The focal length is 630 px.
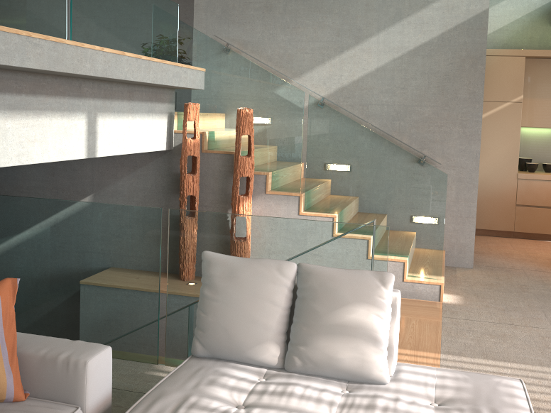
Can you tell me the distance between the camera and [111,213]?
12.9 ft

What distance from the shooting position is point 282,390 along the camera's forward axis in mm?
2725

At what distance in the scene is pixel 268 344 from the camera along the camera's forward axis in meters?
2.98

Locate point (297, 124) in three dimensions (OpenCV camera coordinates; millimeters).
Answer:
(199, -753, 5717)

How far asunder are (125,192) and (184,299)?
2567 millimetres

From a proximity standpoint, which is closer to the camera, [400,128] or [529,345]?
[529,345]

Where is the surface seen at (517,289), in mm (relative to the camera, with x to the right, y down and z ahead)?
(2315, 787, 5989)

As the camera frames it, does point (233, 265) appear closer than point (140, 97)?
Yes

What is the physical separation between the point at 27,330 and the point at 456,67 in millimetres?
4795

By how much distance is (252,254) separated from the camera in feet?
12.2

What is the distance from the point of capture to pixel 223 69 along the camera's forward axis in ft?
19.2

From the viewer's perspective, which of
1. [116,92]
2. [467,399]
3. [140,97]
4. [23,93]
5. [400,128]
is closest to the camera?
[467,399]

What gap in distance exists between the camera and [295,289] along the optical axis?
123 inches

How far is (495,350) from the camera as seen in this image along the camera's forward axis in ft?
14.4

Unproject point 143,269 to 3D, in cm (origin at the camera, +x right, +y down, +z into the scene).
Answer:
(-81, 38, 393)

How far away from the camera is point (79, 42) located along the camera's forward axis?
12.6ft

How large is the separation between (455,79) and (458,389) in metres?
4.44

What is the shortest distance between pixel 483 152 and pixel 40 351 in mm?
7122

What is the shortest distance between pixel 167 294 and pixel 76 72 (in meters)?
1.47

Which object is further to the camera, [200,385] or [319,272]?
[319,272]

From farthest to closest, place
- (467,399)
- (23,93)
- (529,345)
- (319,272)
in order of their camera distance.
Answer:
(529,345) > (23,93) > (319,272) > (467,399)

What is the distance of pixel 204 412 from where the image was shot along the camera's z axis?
252 cm

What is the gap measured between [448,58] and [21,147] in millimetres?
4472
